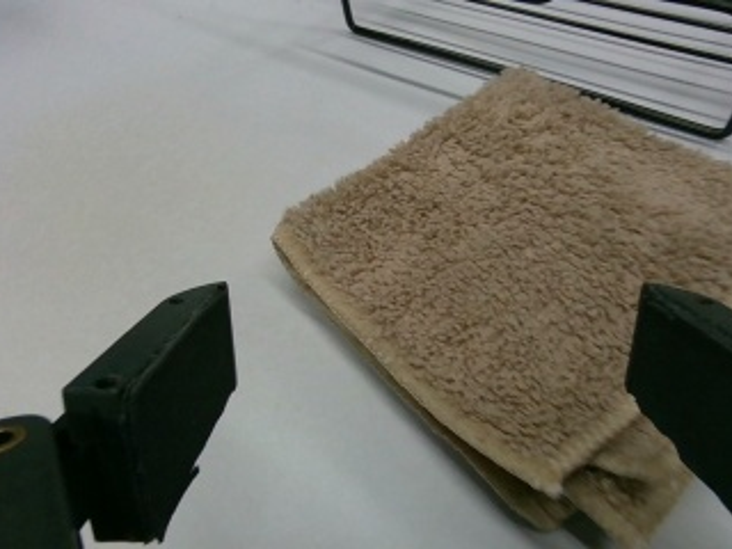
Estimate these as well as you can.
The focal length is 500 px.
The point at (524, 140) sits 17.8 cm from the camera.
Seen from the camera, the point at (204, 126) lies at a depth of 24.8 cm.
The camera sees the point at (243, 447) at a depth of 14.6 cm.
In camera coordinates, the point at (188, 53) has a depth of 29.6 cm.
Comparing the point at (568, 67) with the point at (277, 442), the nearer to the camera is the point at (277, 442).
